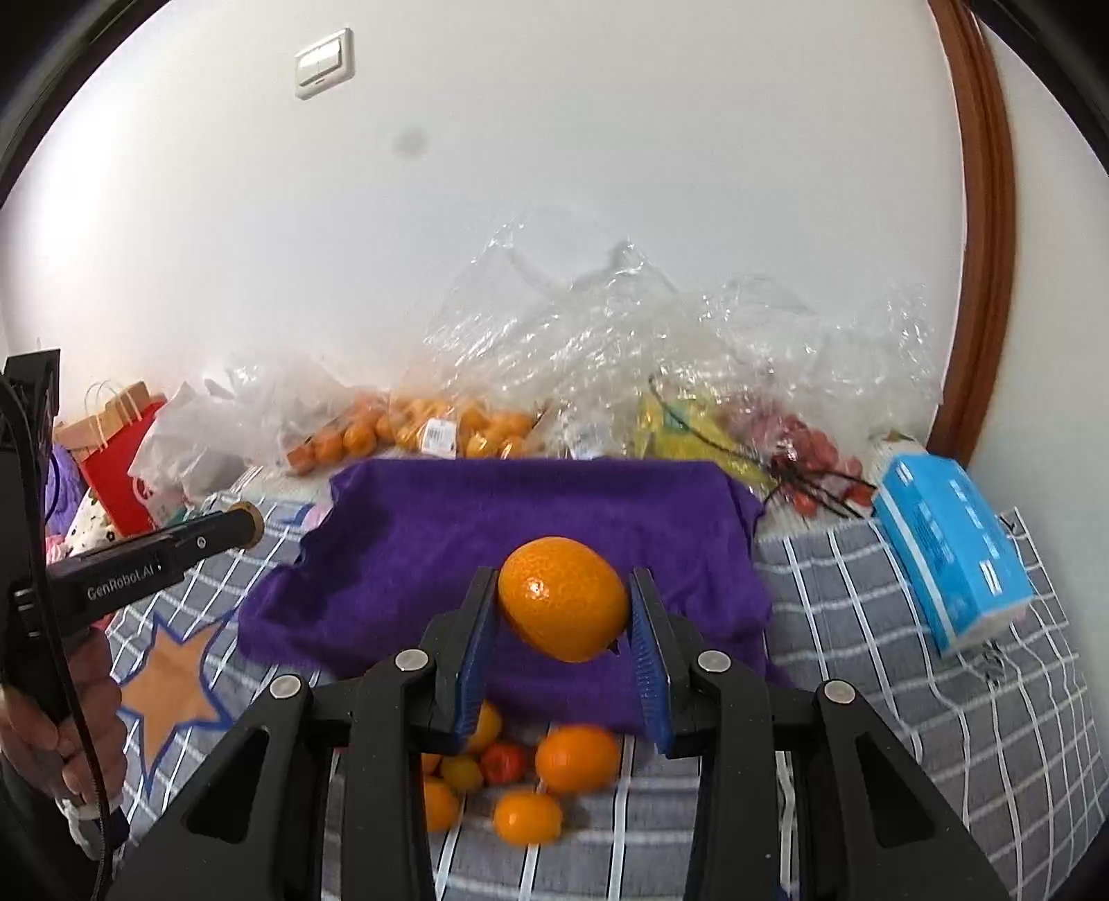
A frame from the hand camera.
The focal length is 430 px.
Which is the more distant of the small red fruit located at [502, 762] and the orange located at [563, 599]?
The small red fruit
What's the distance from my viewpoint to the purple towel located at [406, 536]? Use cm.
Roughly 35 cm
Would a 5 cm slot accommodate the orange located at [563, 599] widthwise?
Yes
